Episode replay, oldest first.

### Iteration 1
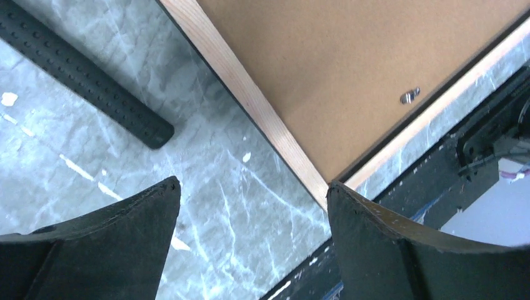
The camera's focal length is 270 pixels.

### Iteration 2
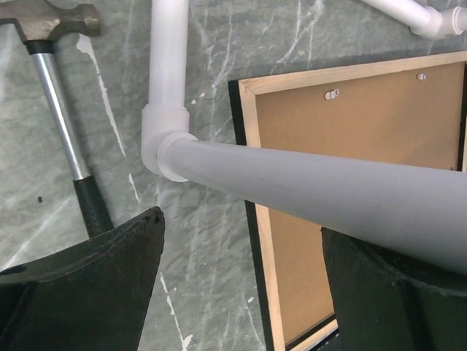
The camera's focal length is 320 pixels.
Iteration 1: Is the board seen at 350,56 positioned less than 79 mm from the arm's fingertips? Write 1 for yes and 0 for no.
0

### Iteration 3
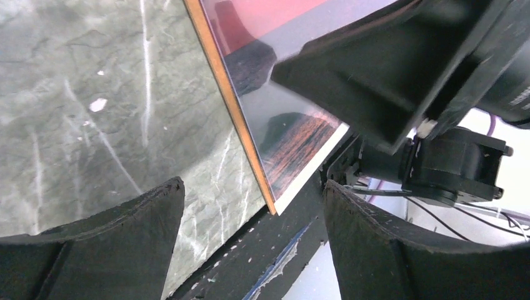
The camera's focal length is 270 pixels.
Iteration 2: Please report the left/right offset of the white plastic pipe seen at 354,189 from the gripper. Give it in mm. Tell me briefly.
Best guess: 39 mm to the right.

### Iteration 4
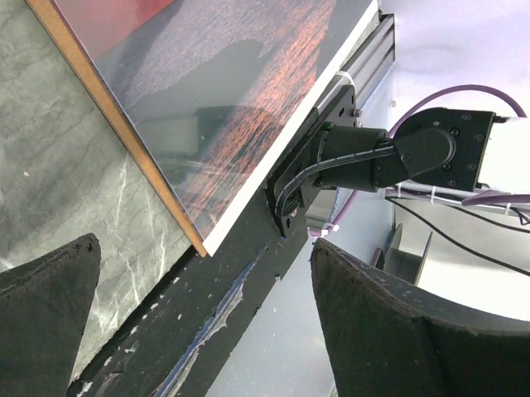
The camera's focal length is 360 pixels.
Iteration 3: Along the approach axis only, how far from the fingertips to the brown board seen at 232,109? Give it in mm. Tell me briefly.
About 65 mm.
